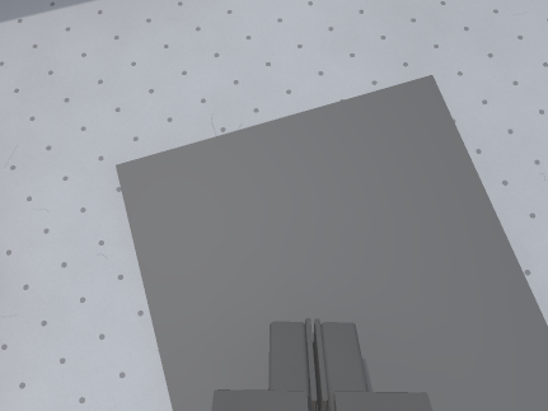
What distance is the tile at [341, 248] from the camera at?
149 millimeters
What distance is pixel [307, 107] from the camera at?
168 millimeters
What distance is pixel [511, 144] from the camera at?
162 millimeters
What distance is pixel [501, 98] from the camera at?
168 millimeters
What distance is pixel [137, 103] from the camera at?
170 millimeters
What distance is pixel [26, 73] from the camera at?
175 millimeters
